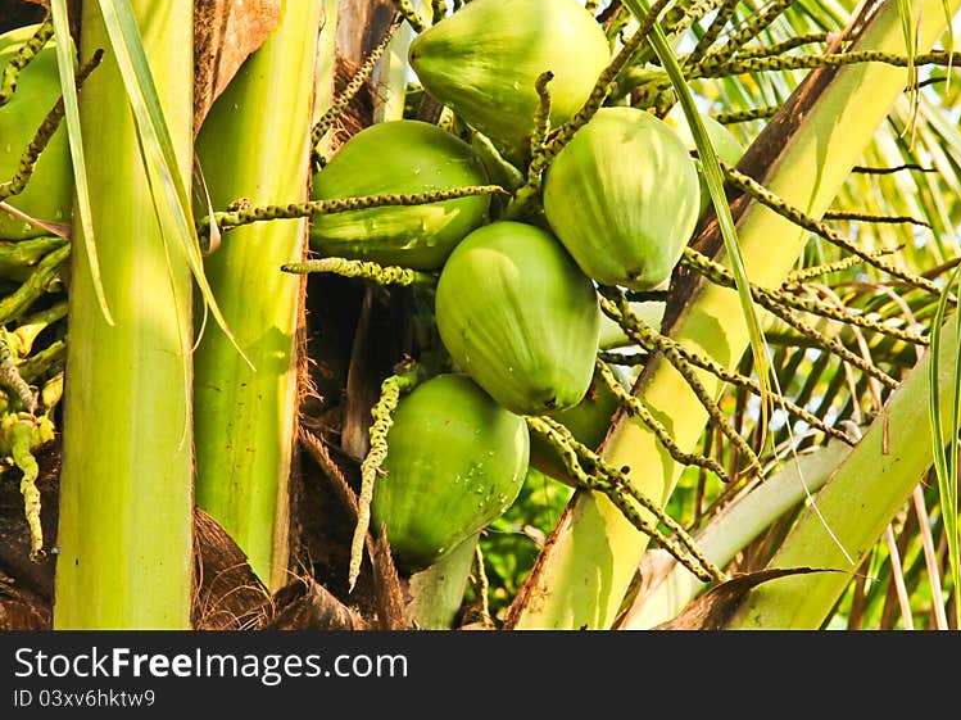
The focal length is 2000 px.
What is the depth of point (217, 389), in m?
2.105
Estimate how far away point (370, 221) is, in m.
2.137
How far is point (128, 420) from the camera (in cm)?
192.6
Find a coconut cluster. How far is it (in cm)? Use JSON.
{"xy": [506, 262], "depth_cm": 206.8}
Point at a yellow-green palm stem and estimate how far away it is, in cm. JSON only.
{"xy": [912, 437], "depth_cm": 232.0}
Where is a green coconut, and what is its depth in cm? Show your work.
Position in the image: (511, 59)
Edge pixels: (418, 75), (606, 41)
Apparent size = √((606 - 418)² + (75 - 41)²) = 191 px
Physical size ≈ 20.2 cm
Depth = focal length × physical size / apparent size = 2000 × 20.2 / 191 = 211.5 cm
